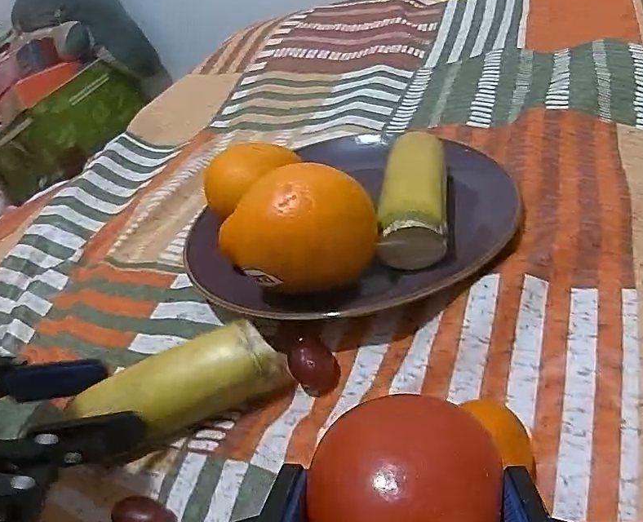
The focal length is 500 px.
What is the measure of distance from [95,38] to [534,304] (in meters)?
1.689

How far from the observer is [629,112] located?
317mm

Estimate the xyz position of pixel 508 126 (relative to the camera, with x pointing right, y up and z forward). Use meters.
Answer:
(0.132, 0.102, 0.343)

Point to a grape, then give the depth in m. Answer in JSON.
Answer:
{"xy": [313, 363], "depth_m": 0.212}

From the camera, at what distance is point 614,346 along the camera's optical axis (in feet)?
0.598

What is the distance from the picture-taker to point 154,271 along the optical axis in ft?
1.070

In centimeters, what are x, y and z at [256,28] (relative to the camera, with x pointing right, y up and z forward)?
(-9.3, 30.8, 61.2)

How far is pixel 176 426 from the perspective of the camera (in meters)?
0.209

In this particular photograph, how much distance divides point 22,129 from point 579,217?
1611mm

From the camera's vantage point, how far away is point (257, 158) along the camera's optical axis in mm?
293

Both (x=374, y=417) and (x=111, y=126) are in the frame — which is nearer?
(x=374, y=417)

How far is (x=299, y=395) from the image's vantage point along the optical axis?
0.703 ft

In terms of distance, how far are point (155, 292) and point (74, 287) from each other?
9.0 centimetres

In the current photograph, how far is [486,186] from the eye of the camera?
28.4cm

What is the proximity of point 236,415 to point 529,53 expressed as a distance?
0.398 metres

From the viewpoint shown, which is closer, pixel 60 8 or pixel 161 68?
pixel 60 8

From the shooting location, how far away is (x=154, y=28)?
4.935 feet

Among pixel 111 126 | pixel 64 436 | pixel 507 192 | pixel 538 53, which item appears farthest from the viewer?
pixel 111 126
